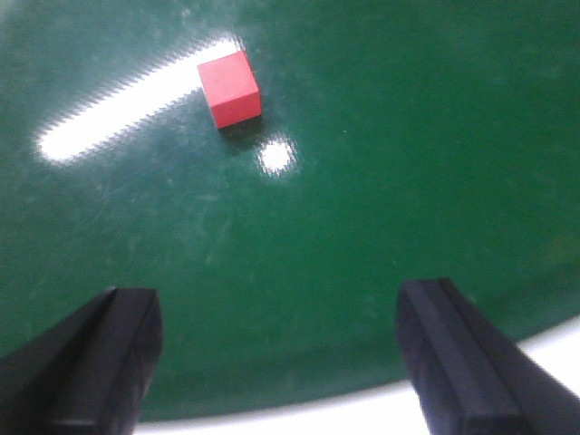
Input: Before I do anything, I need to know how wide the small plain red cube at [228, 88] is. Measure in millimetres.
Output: Looks like 34 millimetres.
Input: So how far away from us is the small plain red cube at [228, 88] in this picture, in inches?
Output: Maybe 11.7 inches.
